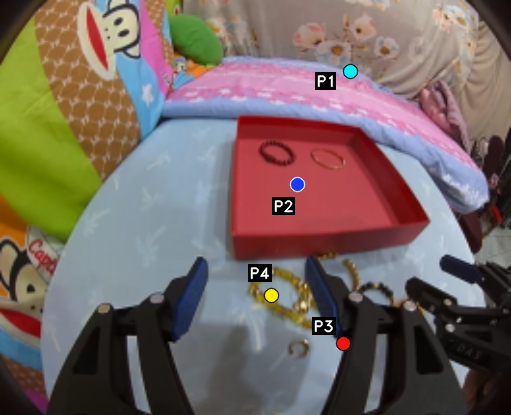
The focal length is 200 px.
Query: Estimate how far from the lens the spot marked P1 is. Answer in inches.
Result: 32.8 in.
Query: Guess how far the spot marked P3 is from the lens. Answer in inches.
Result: 5.4 in.
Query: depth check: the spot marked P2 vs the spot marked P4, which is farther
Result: The spot marked P2.
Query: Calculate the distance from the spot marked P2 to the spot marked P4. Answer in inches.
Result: 6.2 in.
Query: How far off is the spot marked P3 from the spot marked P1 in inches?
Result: 48.7 in.
